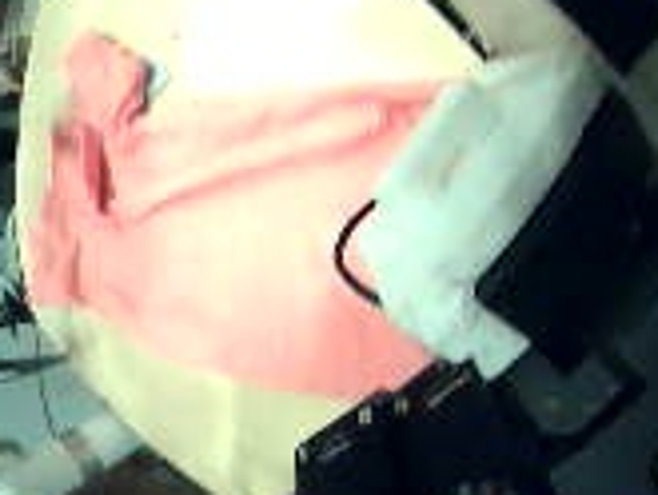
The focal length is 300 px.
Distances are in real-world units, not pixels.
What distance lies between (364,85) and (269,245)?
134mm

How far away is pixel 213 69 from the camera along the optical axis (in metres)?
0.214

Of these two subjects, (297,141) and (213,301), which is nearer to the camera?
(297,141)

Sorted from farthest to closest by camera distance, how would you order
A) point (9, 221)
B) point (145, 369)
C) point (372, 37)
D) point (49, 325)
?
point (9, 221), point (49, 325), point (145, 369), point (372, 37)

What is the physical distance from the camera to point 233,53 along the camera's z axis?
20.5 centimetres

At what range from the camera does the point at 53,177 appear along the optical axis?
310 mm

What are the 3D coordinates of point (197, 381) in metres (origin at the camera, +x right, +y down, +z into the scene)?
(-0.141, 0.155, 0.308)

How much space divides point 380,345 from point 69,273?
1.261ft

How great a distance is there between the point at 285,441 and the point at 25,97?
77.8 cm

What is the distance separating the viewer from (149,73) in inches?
9.34

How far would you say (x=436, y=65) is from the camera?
0.535 ft

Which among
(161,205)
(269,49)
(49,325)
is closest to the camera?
(269,49)

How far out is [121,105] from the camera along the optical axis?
0.227m

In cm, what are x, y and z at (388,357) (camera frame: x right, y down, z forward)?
(4.1, 7.4, 20.1)

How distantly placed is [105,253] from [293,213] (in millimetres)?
228

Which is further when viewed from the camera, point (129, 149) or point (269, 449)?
point (269, 449)

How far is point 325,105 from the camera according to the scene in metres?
0.185

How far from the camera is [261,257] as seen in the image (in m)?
0.230

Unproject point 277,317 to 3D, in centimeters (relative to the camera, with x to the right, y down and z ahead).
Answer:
(-3.9, 5.5, 23.4)

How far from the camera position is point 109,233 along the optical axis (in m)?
0.271

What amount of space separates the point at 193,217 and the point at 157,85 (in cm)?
14.4

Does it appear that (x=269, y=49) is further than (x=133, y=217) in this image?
No

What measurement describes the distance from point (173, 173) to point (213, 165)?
4.8cm
